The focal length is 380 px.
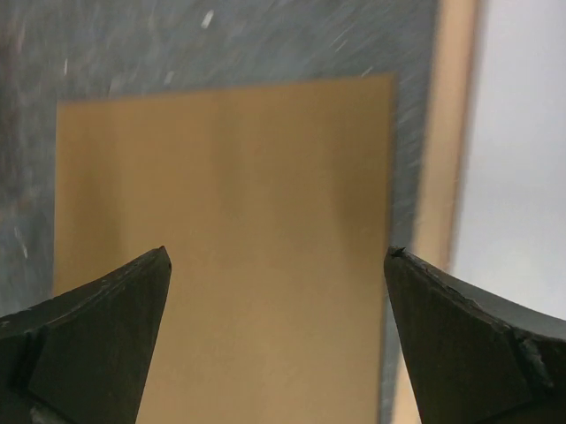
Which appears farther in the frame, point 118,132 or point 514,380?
point 118,132

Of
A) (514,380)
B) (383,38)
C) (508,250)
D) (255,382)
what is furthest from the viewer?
(255,382)

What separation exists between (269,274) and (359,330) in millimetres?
74

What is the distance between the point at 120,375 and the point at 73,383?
0.024 m

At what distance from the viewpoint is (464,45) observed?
0.213 meters

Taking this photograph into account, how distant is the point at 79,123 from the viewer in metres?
0.348

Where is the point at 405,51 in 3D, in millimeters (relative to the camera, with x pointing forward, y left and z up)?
(243, -78, 102)

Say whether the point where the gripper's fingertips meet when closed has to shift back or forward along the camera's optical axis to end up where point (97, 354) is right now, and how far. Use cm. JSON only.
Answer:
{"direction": "back", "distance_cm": 5.9}

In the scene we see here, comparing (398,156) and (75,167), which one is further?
(75,167)

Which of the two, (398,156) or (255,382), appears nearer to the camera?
(398,156)

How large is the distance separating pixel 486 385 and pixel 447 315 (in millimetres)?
20

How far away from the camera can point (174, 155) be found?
30.8cm

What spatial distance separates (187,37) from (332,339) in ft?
0.839

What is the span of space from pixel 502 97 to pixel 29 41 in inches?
16.56

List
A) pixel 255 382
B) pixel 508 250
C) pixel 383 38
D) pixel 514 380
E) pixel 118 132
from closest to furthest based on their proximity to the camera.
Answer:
pixel 514 380, pixel 508 250, pixel 383 38, pixel 255 382, pixel 118 132

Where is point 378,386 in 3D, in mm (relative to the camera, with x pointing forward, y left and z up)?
(249, -63, -114)

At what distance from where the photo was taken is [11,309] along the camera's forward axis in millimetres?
385

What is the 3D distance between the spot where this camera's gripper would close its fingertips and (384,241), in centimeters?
12.0

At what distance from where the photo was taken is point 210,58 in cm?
29.6

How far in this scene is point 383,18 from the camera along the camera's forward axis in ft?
0.813

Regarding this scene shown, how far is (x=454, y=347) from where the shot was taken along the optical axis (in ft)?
0.299

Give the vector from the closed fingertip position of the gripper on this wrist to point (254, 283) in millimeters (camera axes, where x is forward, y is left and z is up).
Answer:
(133, 19, -36)

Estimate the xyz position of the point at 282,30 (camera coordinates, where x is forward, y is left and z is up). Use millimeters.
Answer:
(274, 0, 130)

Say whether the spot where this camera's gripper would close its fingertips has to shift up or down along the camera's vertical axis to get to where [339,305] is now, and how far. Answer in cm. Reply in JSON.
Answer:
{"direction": "down", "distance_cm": 4.6}

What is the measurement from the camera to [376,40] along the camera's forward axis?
24.9 cm

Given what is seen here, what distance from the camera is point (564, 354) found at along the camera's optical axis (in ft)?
0.183

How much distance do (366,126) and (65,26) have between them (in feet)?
0.994
